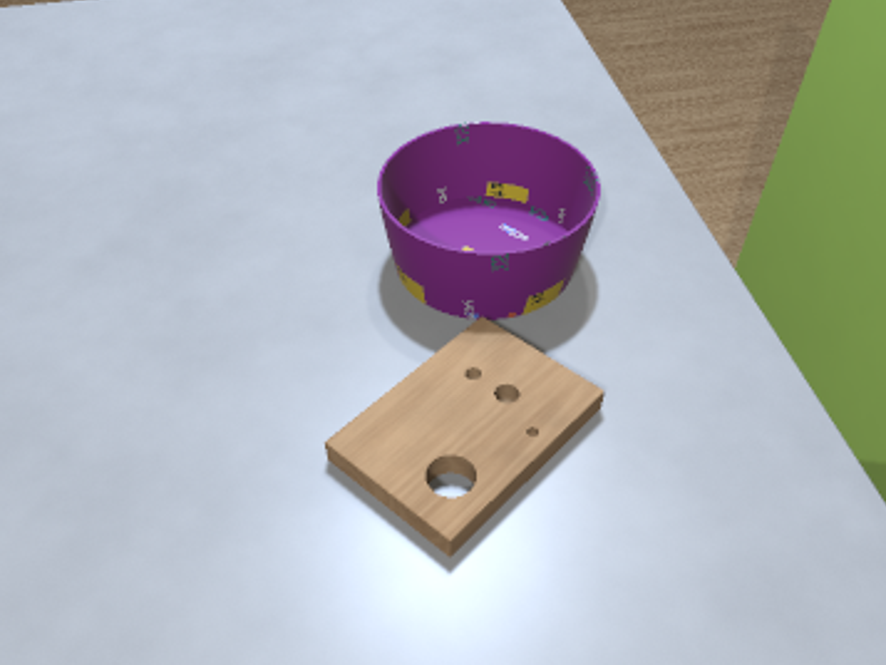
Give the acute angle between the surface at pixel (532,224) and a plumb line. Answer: 90 degrees
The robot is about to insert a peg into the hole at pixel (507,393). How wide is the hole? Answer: 1.2 centimetres
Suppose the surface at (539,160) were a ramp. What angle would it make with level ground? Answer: 83 degrees
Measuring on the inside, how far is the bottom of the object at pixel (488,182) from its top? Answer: 4.6 centimetres
